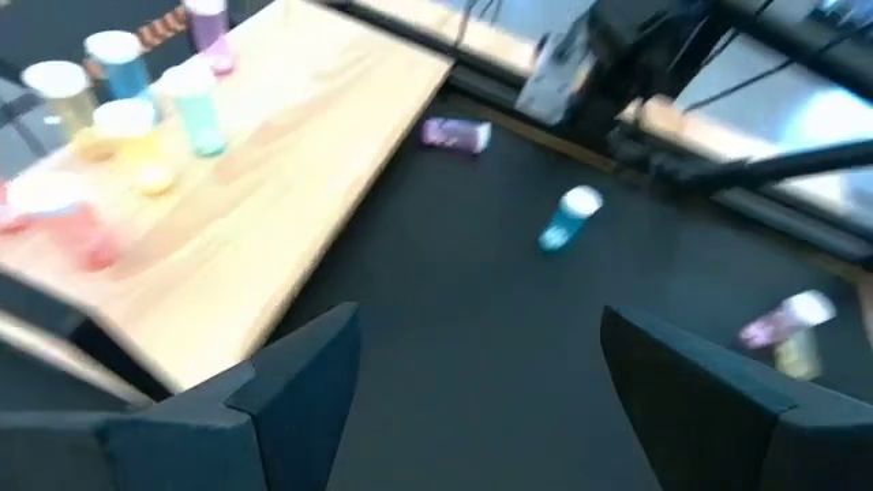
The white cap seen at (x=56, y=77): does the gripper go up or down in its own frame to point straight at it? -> Up
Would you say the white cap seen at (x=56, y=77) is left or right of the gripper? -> Left
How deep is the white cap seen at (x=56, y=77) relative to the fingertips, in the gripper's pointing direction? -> 18.4 centimetres
